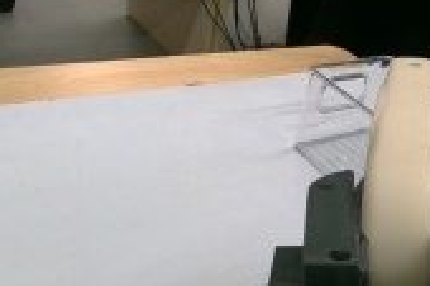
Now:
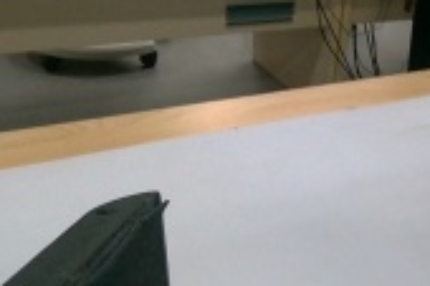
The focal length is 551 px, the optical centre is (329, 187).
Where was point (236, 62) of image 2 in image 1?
[108, 14]
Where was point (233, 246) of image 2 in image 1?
[21, 234]
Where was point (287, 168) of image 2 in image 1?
[102, 147]
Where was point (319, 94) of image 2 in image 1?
[161, 66]
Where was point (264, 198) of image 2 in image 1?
[69, 180]
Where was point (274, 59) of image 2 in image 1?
[150, 16]
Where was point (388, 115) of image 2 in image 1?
[227, 94]
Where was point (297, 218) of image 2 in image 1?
[101, 204]
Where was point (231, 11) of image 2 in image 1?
out of view
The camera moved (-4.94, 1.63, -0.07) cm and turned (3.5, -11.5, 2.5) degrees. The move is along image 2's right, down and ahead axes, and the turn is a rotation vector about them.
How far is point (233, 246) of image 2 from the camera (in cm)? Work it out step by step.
Match in image 1: (21, 234)
Lens distortion: small
Corrected for the turn = (21, 234) rotated by (-3.5, 11.5, -2.5) degrees = (154, 273)
Disparity in x = 154 - 233 = -79 px
Pixels from centre = 154 - 329 = -175 px
Depth = (focal length × move right - pixels from centre × move ahead) / disparity = (551 × (-4.94) - (-175) × (-0.07)) / (-79) = (-2721.94 - 12.25) / (-79) = -2734.19 / (-79) = 34.6 cm
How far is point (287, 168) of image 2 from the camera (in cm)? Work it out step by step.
Match in image 1: (102, 147)
Lens distortion: small
Corrected for the turn = (102, 147) rotated by (-3.5, 11.5, -2.5) degrees = (223, 189)
Disparity in x = 223 - 287 = -64 px
Pixels from centre = 223 - 329 = -106 px
Depth = (focal length × move right - pixels from centre × move ahead) / disparity = (551 × (-4.94) - (-106) × (-0.07)) / (-64) = (-2721.94 - 7.42) / (-64) = -2729.36 / (-64) = 42.6 cm
